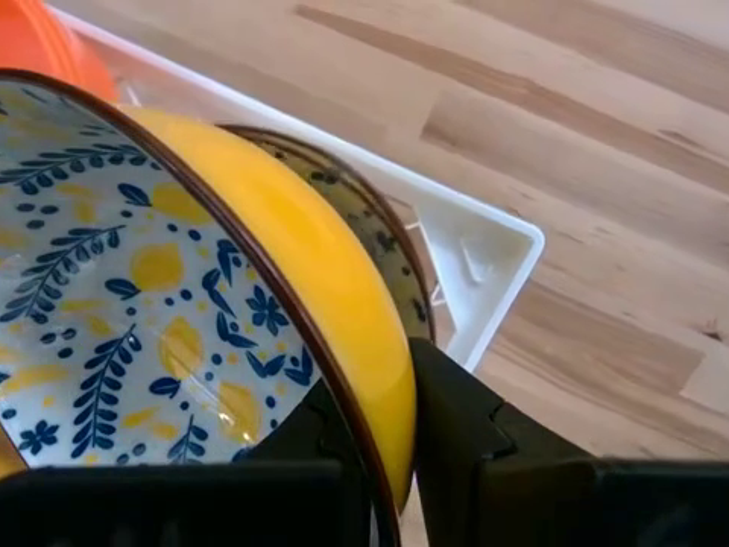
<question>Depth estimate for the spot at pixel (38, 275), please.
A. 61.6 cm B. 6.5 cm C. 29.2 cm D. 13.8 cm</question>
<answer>D. 13.8 cm</answer>
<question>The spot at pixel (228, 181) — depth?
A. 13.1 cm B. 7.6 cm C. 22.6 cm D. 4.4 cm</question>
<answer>B. 7.6 cm</answer>
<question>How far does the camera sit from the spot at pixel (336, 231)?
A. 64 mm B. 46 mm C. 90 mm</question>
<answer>C. 90 mm</answer>
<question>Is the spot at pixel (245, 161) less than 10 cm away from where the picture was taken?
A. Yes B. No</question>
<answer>A. Yes</answer>
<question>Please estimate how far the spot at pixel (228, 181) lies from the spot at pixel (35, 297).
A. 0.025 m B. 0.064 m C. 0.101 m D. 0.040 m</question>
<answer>C. 0.101 m</answer>
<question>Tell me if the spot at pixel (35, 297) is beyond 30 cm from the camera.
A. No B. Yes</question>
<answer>A. No</answer>
